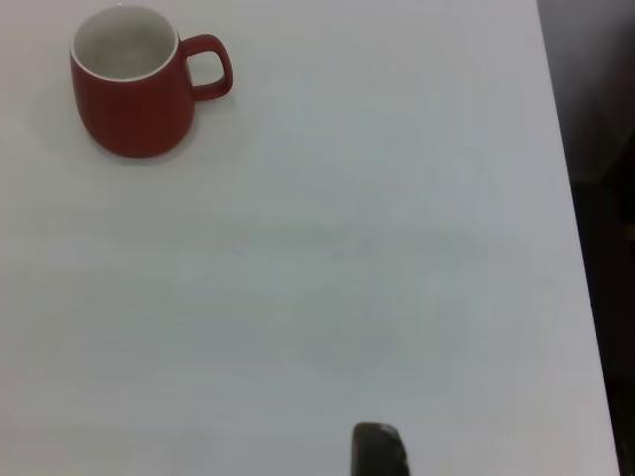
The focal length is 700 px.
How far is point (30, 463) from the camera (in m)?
0.45
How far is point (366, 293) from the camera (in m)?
0.52
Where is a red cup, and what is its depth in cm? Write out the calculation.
Pixel: (136, 96)
Edges: (86, 128), (177, 34)
Size in pixels = sqrt((177 - 86)^2 + (128 - 34)^2) = 131 px
Real size: about 10.5 cm
Distance = focal length * real size / size in pixels = 700 * 10.5 / 131 = 56.1 cm
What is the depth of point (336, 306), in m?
0.52
